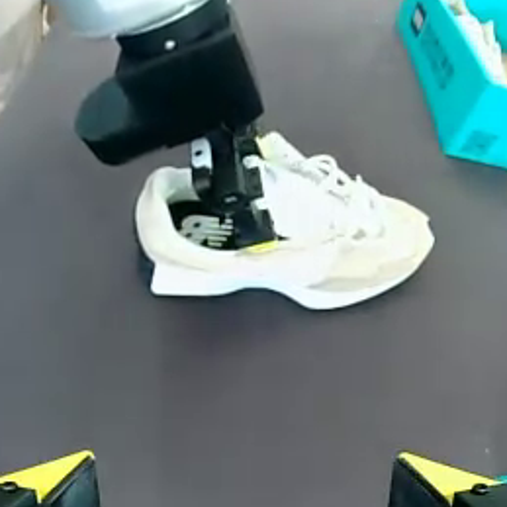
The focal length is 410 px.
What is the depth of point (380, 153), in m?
0.475
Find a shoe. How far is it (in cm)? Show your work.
Position in the image: (347, 241)
Edge pixels: (278, 291), (291, 147)
Apparent size = √((291 - 278)² + (291 - 147)²) = 145 px
Real size ≈ 13.0 cm
Depth = focal length · real size / apparent size = 410 · 13.0 / 145 = 36.8 cm
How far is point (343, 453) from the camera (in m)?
0.355
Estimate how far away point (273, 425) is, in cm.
36.1
